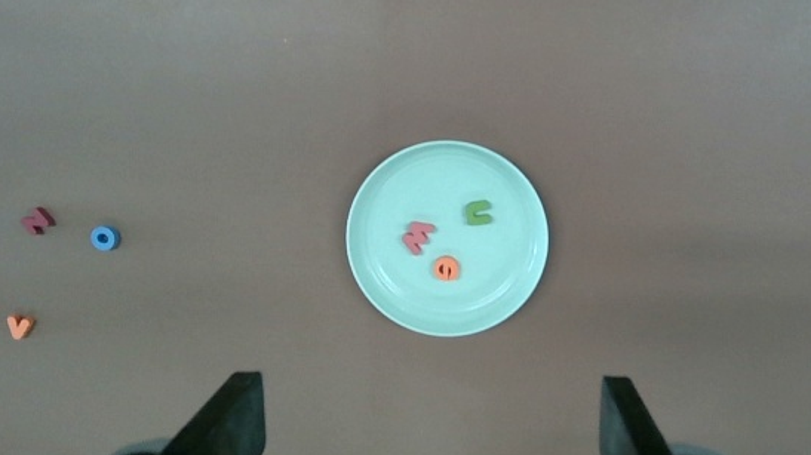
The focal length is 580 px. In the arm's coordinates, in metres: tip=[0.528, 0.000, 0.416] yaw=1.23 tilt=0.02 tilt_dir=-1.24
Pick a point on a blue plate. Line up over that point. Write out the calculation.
Blue plate: pixel (452, 186)
Spot straight below the gripper: (467, 186)
Offset right in the image: about -0.015 m
Offset up in the image: about 0.000 m
Image right, in the arm's axes = (cos(yaw), sin(yaw)) = (cos(1.23), sin(1.23)) = (0.334, 0.942)
Image up, in the arm's axes = (-sin(yaw), cos(yaw)) = (-0.942, 0.334)
Move = offset right * image right + offset up * image up = -0.015 * (0.334, 0.942) + 0.000 * (-0.942, 0.334) = (-0.005, -0.014) m
Goal = tip + move = (0.528, 0.000) + (-0.005, -0.014) = (0.523, -0.014) m
Distance to move = sqrt((-0.005)^2 + (-0.014)^2) = 0.015 m
Lined up already (within 0.02 m)? 0.015 < 0.02, so yes
